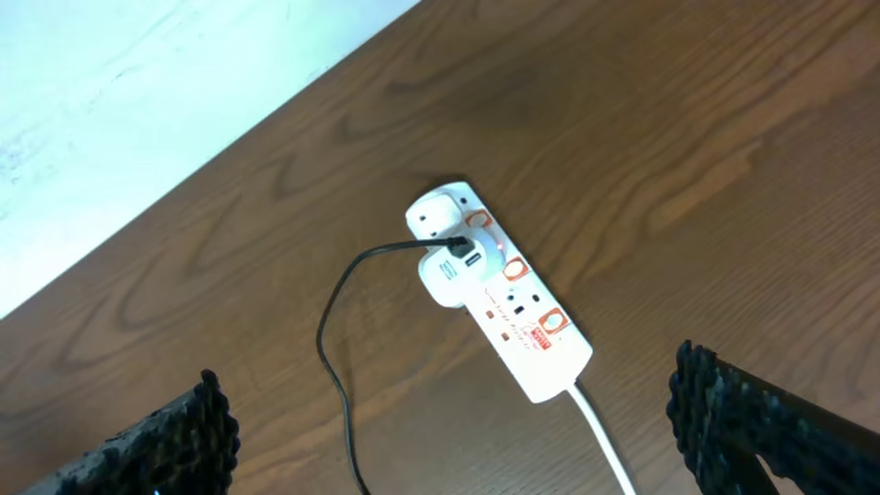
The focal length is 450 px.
Along the approach direction, how far must the gripper still advance to reach the power strip @ (477, 275)? Roughly is fine. Answer in a sentence. -> The along-axis distance from the fingertips to the power strip @ (477, 275) works out to 248 mm.
Is the power strip @ (477, 275) left or right of the gripper, and by how much? Roughly is fine. Answer in a sentence. -> The left-right offset of the power strip @ (477, 275) with respect to the end effector is 32 mm to the right.
